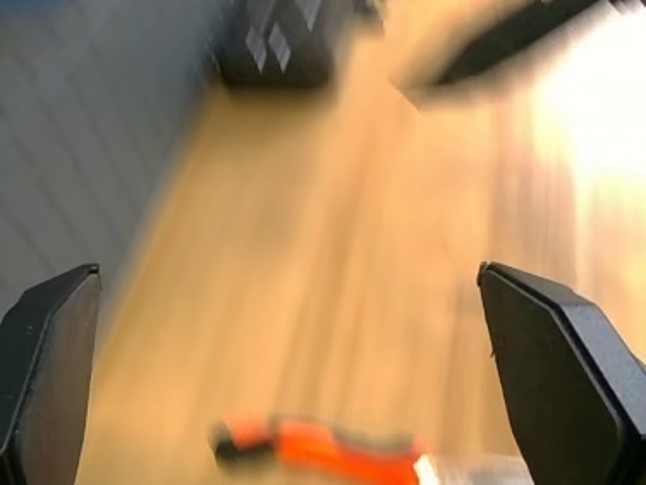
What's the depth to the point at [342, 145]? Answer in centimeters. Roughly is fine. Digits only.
47
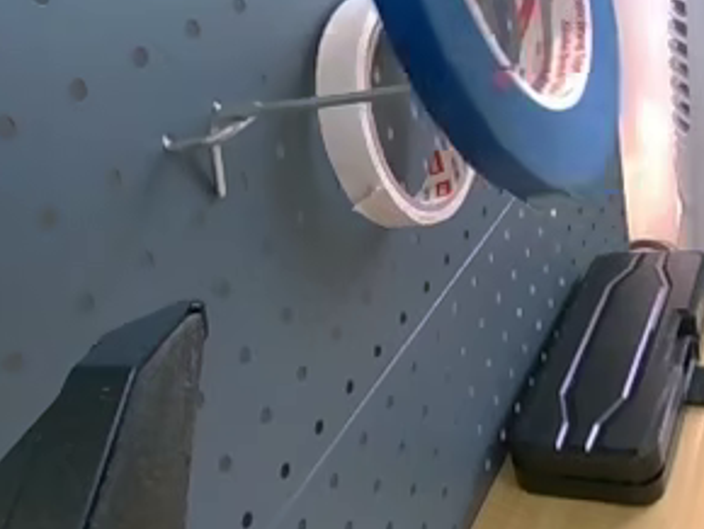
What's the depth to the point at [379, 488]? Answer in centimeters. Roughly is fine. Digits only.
41
